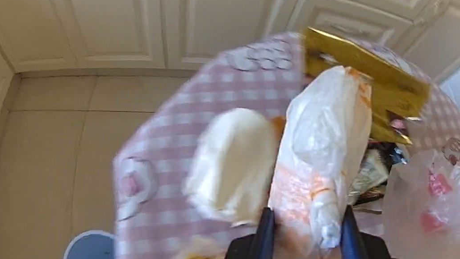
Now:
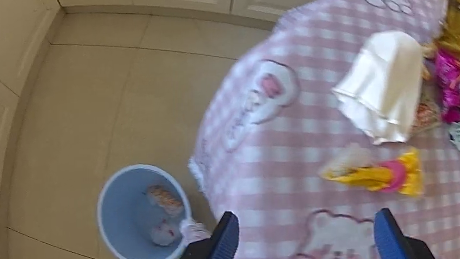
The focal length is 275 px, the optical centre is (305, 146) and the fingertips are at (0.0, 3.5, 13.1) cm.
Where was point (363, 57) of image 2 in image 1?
[201, 149]
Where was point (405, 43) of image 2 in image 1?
[244, 124]
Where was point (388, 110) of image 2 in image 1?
[224, 202]
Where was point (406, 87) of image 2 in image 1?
[252, 168]
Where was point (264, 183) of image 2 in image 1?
out of view
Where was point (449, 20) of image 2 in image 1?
[312, 74]
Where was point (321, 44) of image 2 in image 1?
[179, 131]
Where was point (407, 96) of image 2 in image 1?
[252, 179]
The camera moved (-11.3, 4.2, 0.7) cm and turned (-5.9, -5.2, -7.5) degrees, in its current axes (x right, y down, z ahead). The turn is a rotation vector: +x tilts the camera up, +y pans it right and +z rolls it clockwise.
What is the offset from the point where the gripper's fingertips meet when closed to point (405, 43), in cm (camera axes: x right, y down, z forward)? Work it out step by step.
Match in image 1: (244, 124)
Lens distortion: too large to triangulate
Depth ~ 21.7 cm
Right of the camera ~ 8.7 cm
Down from the camera ~ -8.9 cm
From the fingertips = (right, down, depth) - fingertips = (8.7, -8.9, 21.7) - (0.0, 3.5, 13.1) = (8.7, -12.4, 8.6) cm
Between the fingers? no
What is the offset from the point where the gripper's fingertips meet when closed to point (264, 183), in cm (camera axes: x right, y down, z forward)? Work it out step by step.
Match in image 1: out of view, so can't triangulate
Depth ~ 20.5 cm
Right of the camera = (x - centre x) * depth / focal length = (264 - 305) * 20.5 / 275 = -3.1 cm
Down from the camera = (y - centre y) * depth / focal length = (183 - 146) * 20.5 / 275 = 2.8 cm
From the fingertips = (right, down, depth) - fingertips = (-3.1, 2.8, 20.5) - (0.0, 3.5, 13.1) = (-3.1, -0.7, 7.4) cm
Between the fingers? no
